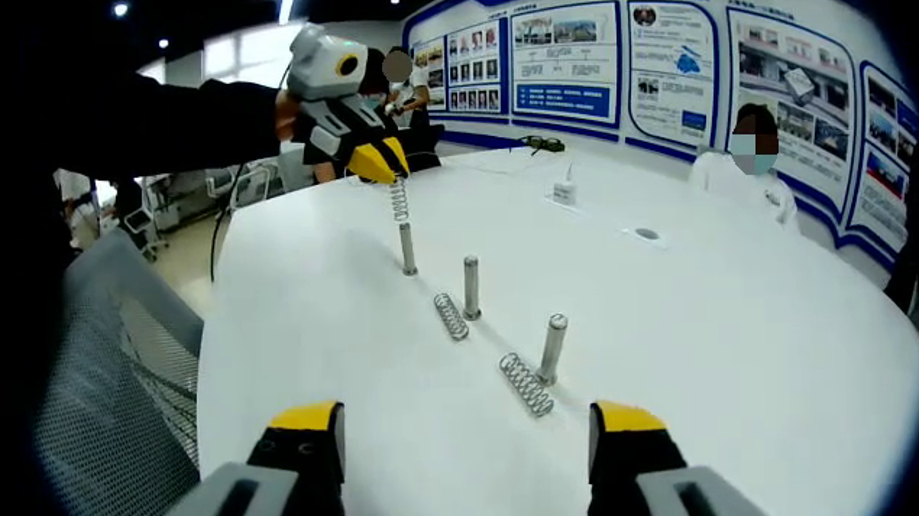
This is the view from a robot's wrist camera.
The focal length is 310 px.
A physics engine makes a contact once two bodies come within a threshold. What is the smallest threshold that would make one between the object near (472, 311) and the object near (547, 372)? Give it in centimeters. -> 8.2 centimeters
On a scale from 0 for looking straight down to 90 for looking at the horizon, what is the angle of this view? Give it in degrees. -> 61 deg
